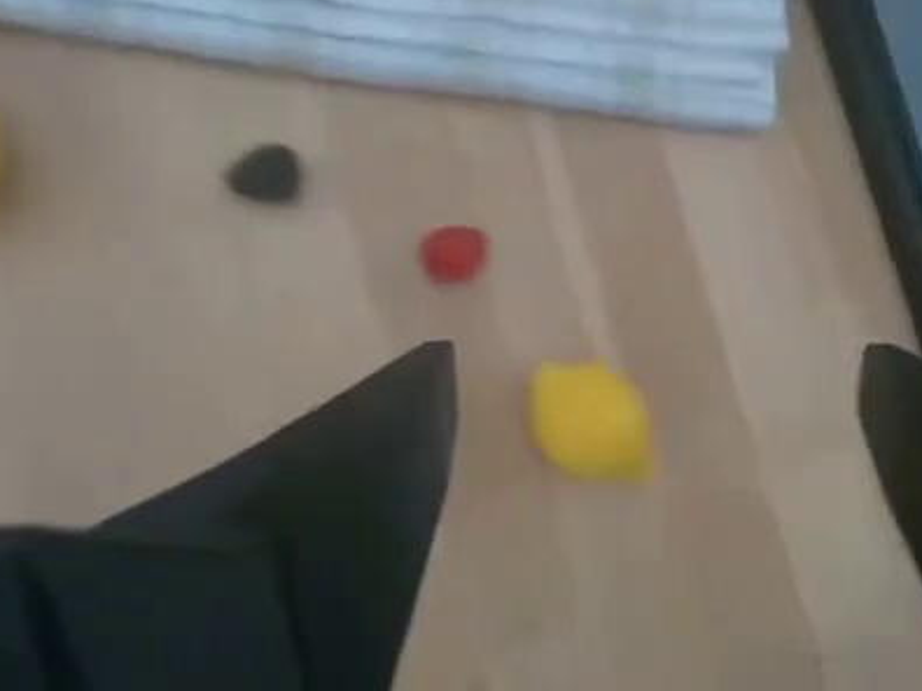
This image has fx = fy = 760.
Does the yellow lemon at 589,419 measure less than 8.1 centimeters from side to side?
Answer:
Yes
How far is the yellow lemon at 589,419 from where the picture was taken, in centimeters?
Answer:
29.0 centimeters
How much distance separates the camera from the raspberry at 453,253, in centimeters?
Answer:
30.1 centimeters
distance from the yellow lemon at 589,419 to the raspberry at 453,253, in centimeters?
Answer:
8.4 centimeters
